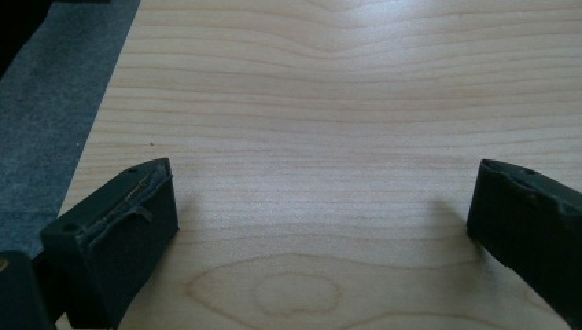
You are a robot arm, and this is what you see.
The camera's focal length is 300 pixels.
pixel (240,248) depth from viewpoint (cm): 9.7
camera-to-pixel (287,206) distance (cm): 10.2
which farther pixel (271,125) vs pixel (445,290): pixel (271,125)
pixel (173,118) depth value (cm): 10.5
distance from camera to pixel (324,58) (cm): 12.9
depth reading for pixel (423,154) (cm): 10.9
